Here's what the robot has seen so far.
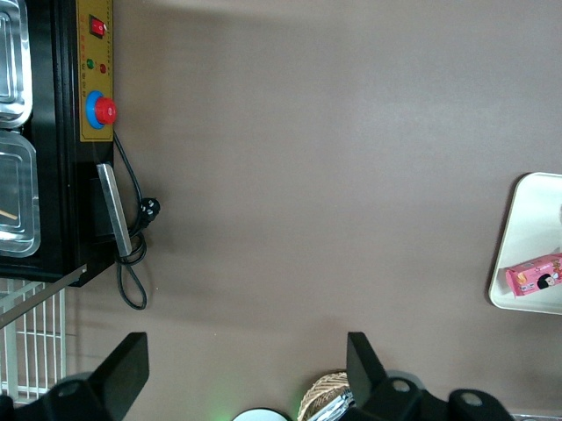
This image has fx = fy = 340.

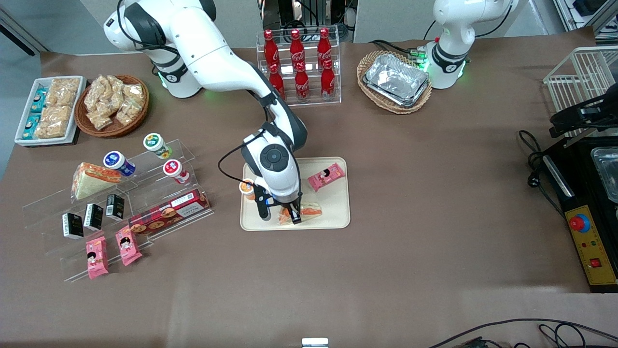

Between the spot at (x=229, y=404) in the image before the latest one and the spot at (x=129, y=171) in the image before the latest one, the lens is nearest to the spot at (x=129, y=171) in the image before the latest one.
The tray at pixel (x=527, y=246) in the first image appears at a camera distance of 61.5 cm.
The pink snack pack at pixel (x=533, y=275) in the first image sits 58.3 cm from the camera.
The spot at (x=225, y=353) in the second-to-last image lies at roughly 68.4 cm from the camera.
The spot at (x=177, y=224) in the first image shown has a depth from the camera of 63.0 cm.
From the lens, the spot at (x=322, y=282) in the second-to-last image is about 64.6 cm away.
